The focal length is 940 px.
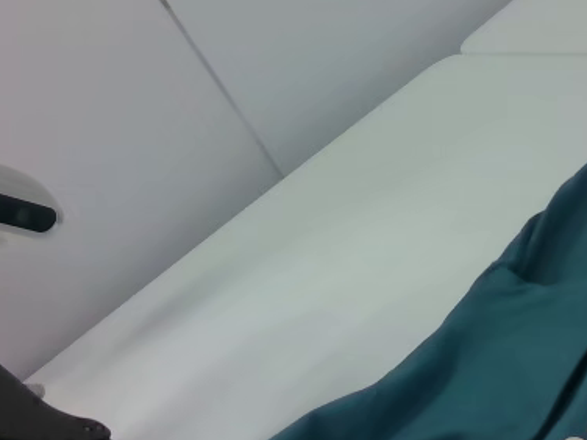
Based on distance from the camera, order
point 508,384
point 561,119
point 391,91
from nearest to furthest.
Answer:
1. point 508,384
2. point 561,119
3. point 391,91

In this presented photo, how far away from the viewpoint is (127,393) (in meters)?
0.726

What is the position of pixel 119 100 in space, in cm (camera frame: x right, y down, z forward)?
(-16.2, -11.2, 90.6)

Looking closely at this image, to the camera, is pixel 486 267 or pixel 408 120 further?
pixel 408 120

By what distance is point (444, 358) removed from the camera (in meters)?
0.480

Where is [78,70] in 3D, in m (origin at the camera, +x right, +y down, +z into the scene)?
(-0.195, -0.136, 0.886)

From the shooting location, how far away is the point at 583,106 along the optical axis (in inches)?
26.46

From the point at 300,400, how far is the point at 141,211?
41.5 cm

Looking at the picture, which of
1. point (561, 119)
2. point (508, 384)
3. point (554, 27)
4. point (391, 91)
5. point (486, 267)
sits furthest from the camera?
point (391, 91)

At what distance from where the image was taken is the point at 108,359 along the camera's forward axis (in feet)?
2.635

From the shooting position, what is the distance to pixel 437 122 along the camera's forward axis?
0.812m

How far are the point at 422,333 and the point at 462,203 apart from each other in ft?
0.452

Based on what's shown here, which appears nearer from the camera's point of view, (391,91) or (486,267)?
(486,267)

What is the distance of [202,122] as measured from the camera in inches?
36.95

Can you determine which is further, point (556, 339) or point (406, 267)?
point (406, 267)

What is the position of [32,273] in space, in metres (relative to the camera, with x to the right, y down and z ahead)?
(-0.244, 0.051, 0.914)

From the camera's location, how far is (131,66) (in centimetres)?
90.3

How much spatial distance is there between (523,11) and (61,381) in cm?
55.0

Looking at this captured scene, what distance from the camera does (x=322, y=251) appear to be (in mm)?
731

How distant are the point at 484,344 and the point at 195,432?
0.746ft

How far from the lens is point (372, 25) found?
0.973 m

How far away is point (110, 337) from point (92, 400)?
97 millimetres

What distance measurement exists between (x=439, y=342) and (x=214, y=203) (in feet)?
1.660
